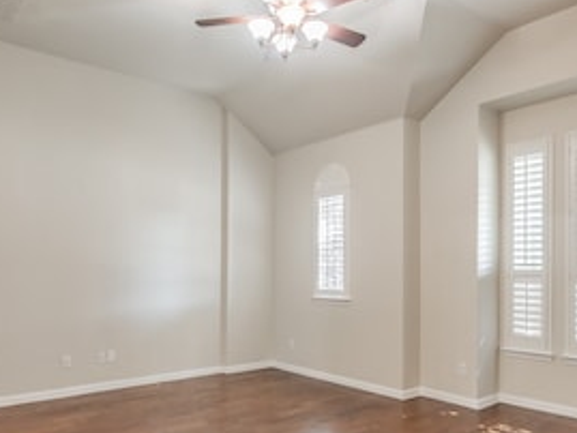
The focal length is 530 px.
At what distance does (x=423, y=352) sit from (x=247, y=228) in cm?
278

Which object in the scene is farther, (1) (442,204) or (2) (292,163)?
(2) (292,163)

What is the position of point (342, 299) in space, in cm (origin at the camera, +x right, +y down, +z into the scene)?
(63, 100, 619)

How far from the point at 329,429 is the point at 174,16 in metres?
3.74

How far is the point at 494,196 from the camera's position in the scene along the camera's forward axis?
5.35 m

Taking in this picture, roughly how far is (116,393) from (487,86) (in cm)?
480

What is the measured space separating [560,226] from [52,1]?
4.75 metres

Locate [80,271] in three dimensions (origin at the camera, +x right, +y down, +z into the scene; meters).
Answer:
(-2.18, 0.61, 5.59)

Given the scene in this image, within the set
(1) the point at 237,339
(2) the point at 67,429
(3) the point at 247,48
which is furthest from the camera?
(1) the point at 237,339

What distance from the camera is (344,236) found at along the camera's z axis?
247 inches

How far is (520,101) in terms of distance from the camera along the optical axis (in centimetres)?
515

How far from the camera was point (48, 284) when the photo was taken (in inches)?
212

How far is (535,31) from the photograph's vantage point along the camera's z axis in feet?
15.8

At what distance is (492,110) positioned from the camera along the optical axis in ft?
17.6

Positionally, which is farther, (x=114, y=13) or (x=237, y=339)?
(x=237, y=339)

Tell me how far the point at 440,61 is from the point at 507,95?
2.23 feet

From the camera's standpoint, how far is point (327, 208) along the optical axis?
6569mm

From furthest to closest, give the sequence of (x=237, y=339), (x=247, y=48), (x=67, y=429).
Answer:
(x=237, y=339) → (x=247, y=48) → (x=67, y=429)

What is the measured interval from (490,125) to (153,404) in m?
4.29

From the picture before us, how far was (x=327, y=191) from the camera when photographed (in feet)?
21.6

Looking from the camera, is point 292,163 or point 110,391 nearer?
point 110,391

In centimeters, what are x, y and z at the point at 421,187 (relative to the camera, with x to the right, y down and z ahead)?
(142, -27, 577)

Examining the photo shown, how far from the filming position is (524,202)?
16.9ft
